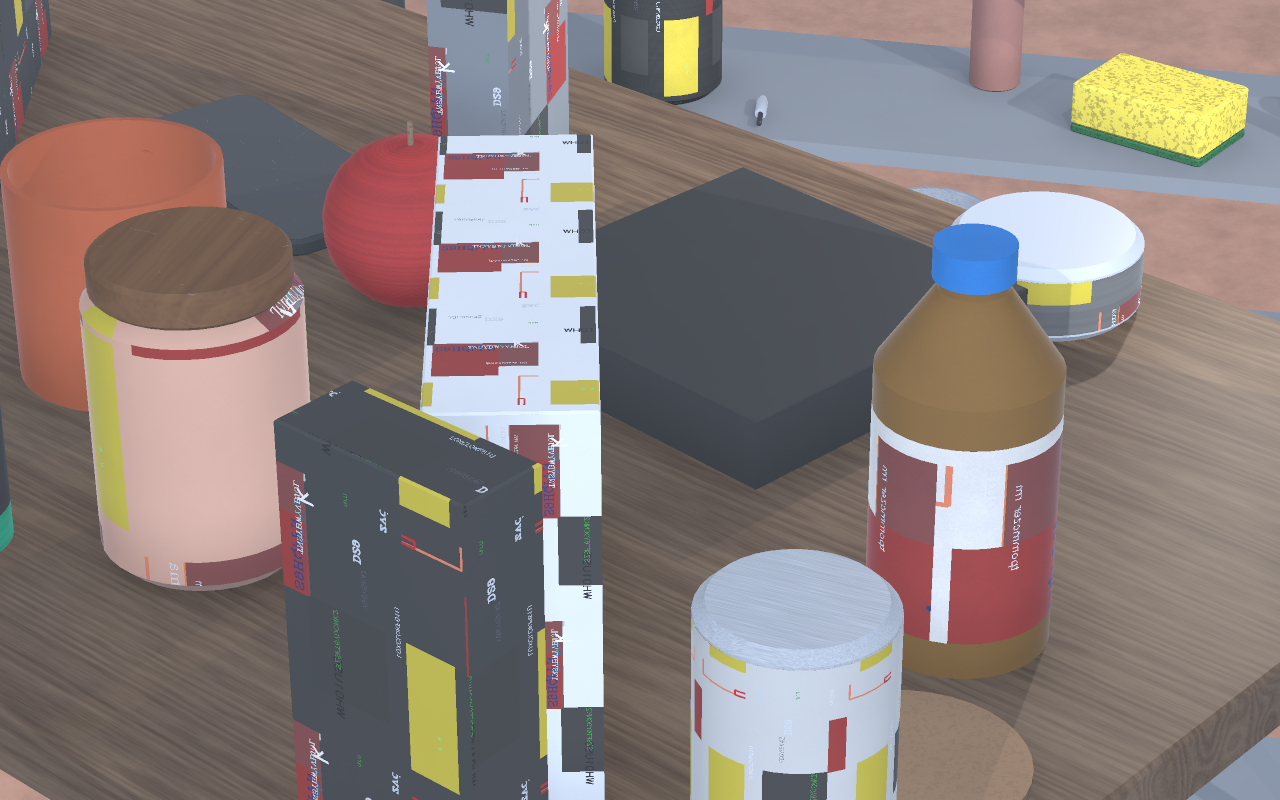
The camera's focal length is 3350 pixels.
the bottle at (967,464) z-depth (centimeters): 117
depth at the can at (1070,259) (centimeters): 144
range to the jar at (191,391) (centimeters): 122
